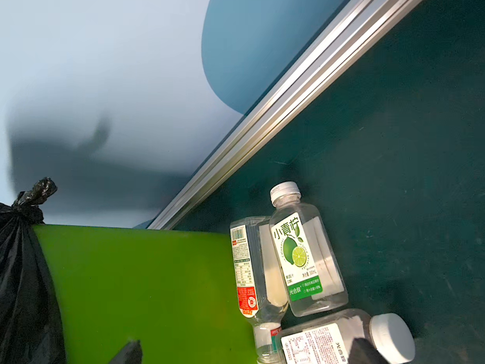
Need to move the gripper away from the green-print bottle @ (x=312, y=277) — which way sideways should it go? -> left
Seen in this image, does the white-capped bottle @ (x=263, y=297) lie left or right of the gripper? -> right
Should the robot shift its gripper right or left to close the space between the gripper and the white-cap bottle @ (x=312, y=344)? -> right
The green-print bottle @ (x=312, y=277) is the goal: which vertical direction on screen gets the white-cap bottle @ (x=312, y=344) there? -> up
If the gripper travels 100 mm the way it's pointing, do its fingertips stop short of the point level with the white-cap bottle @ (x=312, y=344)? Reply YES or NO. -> YES
